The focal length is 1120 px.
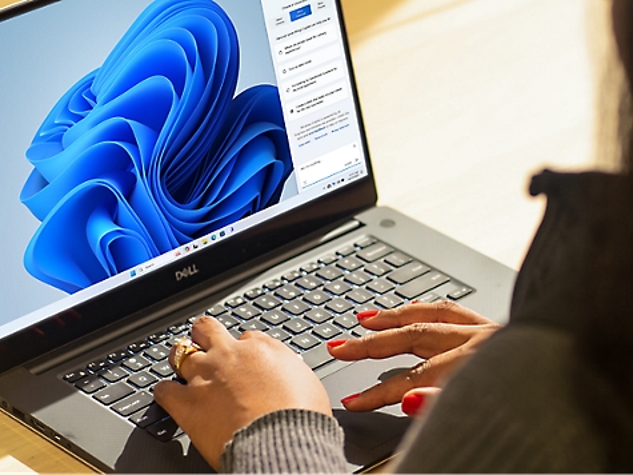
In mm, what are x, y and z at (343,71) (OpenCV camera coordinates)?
(26, -164, 1100)

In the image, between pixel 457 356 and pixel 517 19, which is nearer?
pixel 457 356

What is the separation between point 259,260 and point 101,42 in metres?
0.26

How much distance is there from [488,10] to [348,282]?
744 mm

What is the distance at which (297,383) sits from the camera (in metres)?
0.85

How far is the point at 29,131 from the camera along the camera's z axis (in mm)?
926

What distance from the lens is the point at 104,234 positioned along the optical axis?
97 centimetres

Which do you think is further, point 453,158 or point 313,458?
point 453,158

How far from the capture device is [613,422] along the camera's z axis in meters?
0.49

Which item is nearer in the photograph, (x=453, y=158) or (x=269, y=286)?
(x=269, y=286)

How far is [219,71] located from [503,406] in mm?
579

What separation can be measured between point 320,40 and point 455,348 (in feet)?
1.15

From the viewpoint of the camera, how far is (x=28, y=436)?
90 cm

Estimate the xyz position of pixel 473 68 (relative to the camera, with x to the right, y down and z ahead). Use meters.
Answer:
(0.21, -0.23, 1.50)

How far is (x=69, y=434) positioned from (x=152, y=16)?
370 millimetres

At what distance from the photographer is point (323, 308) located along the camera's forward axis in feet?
3.32

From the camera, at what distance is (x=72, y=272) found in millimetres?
964

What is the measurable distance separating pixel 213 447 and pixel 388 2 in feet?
3.37

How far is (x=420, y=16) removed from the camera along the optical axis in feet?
5.41

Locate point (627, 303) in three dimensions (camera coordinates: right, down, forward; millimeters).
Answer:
(135, 29, 480)

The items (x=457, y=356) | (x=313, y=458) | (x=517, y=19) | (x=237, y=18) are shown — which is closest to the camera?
(x=313, y=458)

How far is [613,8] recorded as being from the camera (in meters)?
0.48

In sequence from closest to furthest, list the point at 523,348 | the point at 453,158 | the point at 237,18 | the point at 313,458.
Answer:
the point at 523,348, the point at 313,458, the point at 237,18, the point at 453,158
